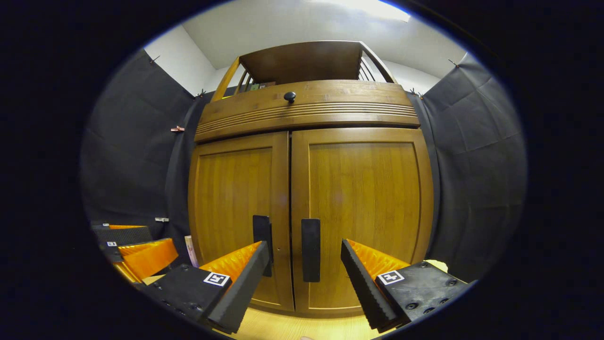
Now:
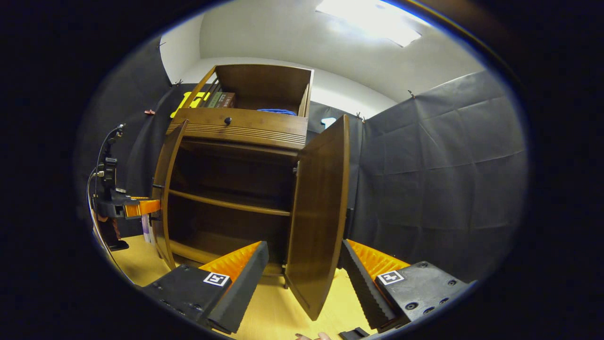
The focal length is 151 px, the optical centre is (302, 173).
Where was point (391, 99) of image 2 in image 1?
[427, 71]
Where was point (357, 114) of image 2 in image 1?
[412, 90]
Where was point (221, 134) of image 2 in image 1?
[284, 118]
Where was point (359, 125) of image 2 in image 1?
[419, 101]
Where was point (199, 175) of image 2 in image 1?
hidden
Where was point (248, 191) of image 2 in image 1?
hidden
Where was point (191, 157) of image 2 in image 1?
hidden
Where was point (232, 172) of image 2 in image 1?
hidden
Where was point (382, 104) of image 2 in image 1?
[424, 76]
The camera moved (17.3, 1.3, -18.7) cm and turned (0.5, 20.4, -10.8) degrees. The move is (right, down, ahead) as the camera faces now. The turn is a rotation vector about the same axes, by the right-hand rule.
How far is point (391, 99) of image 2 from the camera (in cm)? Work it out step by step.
Match in image 1: (427, 71)
Lens distortion: too large to triangulate
Depth by eye ≈ 202.6 cm
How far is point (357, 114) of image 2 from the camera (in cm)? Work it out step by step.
Match in image 1: (412, 90)
Lens distortion: too large to triangulate
Depth by eye ≈ 142.8 cm
